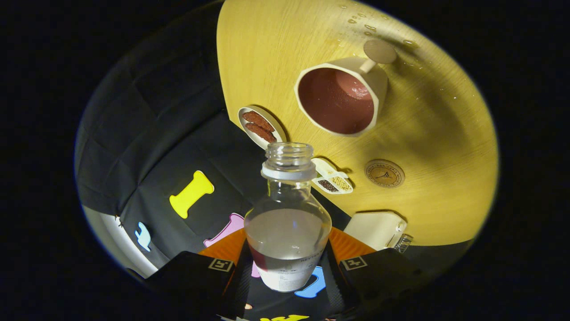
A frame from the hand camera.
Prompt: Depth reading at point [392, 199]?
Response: Estimated at 326 mm.

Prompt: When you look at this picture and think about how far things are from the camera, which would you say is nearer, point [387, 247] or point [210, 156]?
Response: Should be point [387, 247].

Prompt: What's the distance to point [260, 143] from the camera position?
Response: It's roughly 566 mm from the lens.

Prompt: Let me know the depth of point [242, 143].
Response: It's 798 mm away.

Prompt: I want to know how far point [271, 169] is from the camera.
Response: Its depth is about 84 mm.

